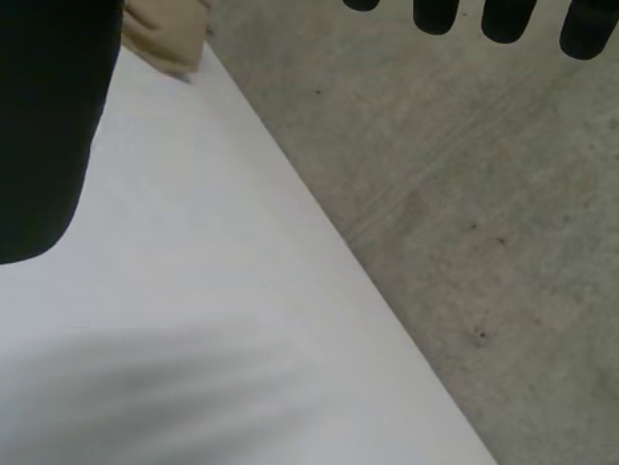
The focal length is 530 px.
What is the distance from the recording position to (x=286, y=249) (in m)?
0.544

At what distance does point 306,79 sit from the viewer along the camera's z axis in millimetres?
803

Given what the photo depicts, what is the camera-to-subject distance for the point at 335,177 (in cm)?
75.8

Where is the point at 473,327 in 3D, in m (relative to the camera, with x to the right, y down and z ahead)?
(0.204, 0.118, 0.641)

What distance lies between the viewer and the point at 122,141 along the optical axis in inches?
17.22

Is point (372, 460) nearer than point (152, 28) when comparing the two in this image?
Yes

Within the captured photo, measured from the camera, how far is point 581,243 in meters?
0.591

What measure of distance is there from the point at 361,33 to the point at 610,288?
19.04 inches

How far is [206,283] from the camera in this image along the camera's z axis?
1.271ft

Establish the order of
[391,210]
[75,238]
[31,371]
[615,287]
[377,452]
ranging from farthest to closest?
[391,210], [615,287], [377,452], [75,238], [31,371]

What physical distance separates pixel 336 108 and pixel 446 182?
0.206m

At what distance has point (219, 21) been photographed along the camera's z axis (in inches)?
35.58

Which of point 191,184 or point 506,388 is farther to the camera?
point 506,388

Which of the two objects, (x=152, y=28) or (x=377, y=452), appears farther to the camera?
(x=152, y=28)

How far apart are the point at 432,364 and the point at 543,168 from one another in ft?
0.921

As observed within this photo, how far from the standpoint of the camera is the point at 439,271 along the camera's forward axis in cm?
66.9

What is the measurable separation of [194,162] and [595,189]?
45.2 cm

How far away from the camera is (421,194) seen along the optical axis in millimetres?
692

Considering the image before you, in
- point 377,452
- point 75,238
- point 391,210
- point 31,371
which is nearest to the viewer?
point 31,371

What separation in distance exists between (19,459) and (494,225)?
0.560m

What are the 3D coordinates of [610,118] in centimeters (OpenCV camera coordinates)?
(35.4, -13.4, 58.8)

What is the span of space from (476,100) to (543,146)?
10.8 centimetres

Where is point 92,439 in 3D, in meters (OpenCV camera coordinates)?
(-0.095, 0.091, 0.237)
